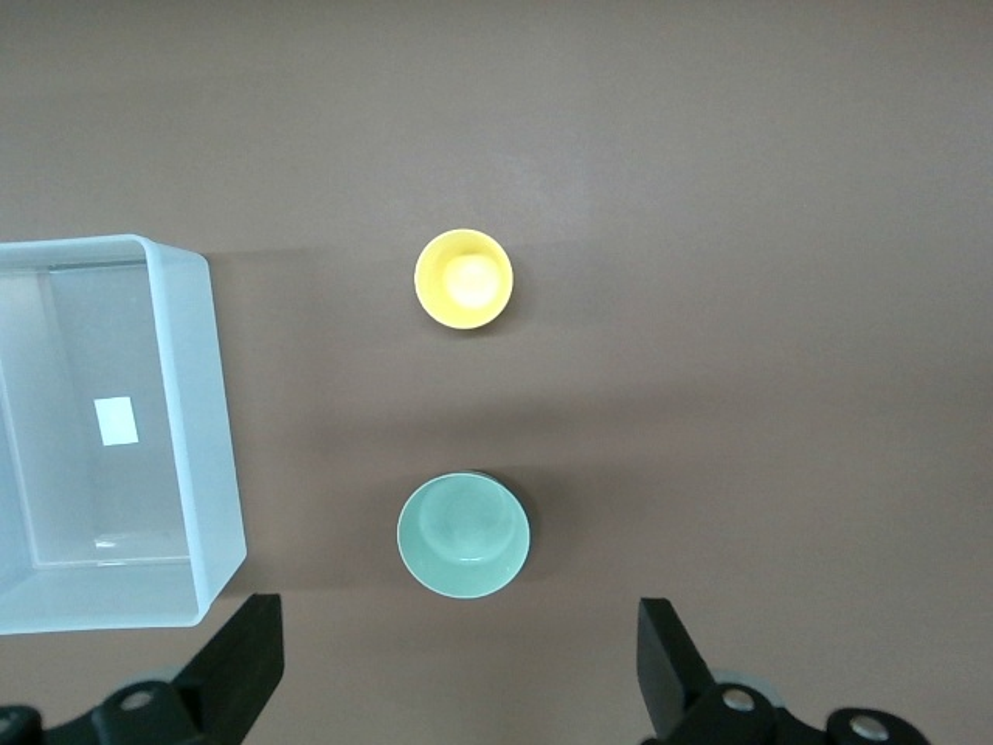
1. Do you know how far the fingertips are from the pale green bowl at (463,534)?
0.446m
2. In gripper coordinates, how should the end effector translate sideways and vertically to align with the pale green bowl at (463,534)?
left by 0.029m, then down by 0.130m
